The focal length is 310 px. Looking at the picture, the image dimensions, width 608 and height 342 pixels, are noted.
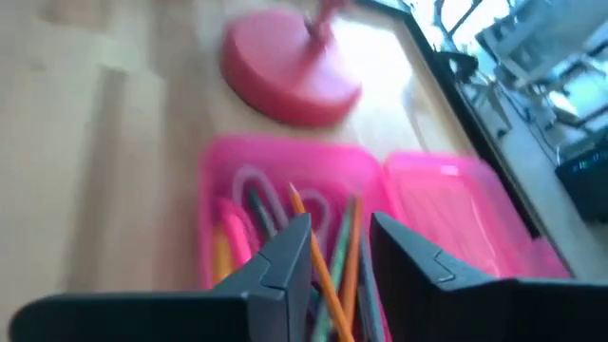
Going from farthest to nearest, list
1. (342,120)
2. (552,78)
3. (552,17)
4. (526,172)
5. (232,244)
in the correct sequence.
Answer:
(526,172), (552,78), (552,17), (342,120), (232,244)

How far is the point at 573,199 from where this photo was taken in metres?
2.37

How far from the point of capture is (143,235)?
17.9 cm

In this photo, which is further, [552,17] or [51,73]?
[552,17]

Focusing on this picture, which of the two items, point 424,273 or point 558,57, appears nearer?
point 424,273

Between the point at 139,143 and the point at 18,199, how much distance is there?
0.226 ft

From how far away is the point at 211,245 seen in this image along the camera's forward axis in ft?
0.61

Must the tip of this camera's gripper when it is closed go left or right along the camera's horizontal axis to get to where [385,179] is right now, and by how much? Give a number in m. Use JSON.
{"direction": "right", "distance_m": 0.059}

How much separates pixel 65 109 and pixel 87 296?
0.22 meters

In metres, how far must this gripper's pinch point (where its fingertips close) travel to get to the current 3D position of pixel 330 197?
0.14

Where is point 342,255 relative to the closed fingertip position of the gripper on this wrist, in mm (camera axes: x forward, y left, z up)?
(102, -12, -38)

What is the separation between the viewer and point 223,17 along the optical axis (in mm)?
317

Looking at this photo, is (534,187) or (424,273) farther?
(534,187)

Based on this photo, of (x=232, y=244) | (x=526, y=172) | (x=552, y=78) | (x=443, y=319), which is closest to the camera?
(x=443, y=319)

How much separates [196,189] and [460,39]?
333.4 centimetres

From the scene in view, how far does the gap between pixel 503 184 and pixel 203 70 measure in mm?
352

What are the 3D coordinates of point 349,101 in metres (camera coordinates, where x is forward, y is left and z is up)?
(0.297, -0.037, 0.067)

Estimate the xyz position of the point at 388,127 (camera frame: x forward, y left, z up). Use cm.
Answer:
(33.3, -8.4, 4.8)

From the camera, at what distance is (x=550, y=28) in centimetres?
172.9

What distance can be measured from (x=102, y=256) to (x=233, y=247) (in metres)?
0.07

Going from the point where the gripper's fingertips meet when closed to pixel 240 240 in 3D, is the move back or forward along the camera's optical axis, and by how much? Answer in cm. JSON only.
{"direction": "forward", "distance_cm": 7.1}

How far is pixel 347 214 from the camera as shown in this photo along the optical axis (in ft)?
0.77

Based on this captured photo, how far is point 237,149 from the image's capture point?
0.23 m

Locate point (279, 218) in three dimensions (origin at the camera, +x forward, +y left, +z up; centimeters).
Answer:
(21.0, 2.1, -3.1)

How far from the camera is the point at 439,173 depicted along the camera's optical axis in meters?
0.32

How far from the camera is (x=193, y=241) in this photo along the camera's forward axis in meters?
0.19

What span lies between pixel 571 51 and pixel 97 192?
229.7 cm
